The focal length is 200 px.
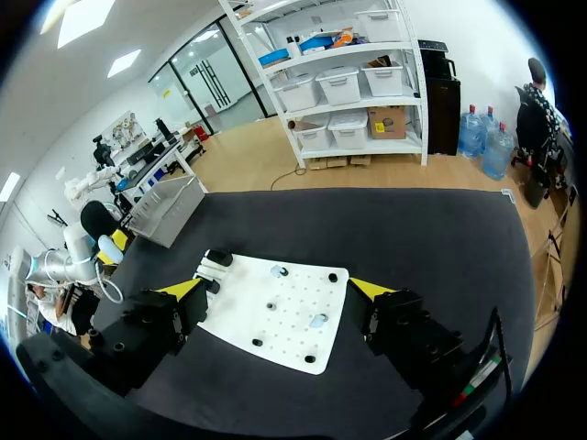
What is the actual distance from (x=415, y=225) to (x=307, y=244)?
190mm

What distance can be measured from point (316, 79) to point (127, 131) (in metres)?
4.607

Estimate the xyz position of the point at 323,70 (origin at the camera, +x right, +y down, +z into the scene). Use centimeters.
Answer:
(37.2, -130.7, 137.5)

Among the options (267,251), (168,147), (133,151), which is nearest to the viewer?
(267,251)

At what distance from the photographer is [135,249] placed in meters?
0.573

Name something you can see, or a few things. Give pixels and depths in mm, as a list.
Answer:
- board [243, 316]: 271 mm

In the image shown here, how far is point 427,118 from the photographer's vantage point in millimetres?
999

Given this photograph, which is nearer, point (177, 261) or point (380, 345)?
point (380, 345)

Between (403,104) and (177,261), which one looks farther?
(403,104)

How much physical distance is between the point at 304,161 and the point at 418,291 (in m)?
1.733

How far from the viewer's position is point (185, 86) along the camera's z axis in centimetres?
337.8

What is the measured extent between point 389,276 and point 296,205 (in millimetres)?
236

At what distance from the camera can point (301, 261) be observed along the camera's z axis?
1.027 feet

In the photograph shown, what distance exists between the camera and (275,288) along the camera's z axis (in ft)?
0.948

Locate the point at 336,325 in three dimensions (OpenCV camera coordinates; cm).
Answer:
(7.0, 14.6, 21.6)

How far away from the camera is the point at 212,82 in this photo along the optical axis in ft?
10.458

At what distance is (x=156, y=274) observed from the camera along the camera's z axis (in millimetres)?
432

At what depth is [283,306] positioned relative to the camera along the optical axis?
0.862 feet
